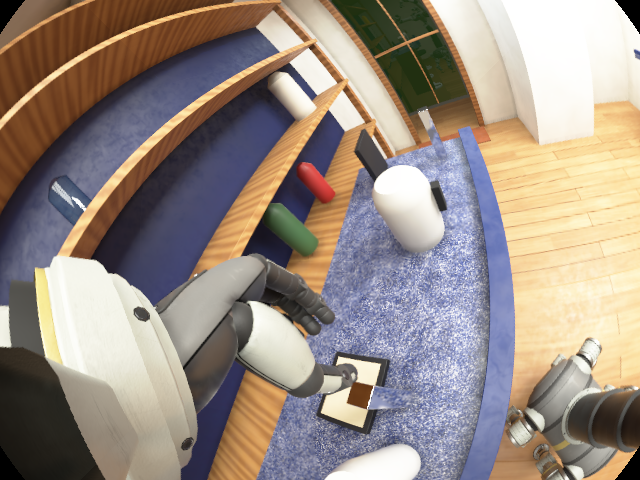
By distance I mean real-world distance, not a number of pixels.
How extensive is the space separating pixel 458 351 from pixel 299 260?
30.32 inches

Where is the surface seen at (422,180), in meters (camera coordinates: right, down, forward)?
(0.253, -0.147, 0.514)

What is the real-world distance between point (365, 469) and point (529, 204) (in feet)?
6.479

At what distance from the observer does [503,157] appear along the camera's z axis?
1.622 m

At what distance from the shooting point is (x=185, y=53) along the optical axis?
2.379 feet

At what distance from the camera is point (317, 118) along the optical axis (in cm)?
97.1

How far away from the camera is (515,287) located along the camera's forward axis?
1.065m

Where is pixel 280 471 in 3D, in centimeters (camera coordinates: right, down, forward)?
(-11.8, 68.9, 42.5)

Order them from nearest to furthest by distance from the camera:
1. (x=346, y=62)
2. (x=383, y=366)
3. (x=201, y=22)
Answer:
1. (x=383, y=366)
2. (x=201, y=22)
3. (x=346, y=62)

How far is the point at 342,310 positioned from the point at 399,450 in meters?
0.454

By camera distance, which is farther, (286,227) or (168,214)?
(286,227)

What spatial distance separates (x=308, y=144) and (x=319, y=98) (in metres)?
0.359

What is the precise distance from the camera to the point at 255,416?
63.7cm

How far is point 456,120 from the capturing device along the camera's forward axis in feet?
7.834

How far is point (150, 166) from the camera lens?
1.828 feet

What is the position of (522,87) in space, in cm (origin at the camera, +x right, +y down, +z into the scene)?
(189.8, -143.0, 119.3)

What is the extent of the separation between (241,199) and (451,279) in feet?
2.543

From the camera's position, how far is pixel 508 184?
146.3 centimetres

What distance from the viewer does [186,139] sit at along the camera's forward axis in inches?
29.79

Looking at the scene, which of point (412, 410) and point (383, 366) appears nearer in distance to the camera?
point (412, 410)

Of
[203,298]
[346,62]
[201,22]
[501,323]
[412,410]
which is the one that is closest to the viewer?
[203,298]

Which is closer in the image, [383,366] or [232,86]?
[383,366]

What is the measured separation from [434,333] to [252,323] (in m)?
0.543
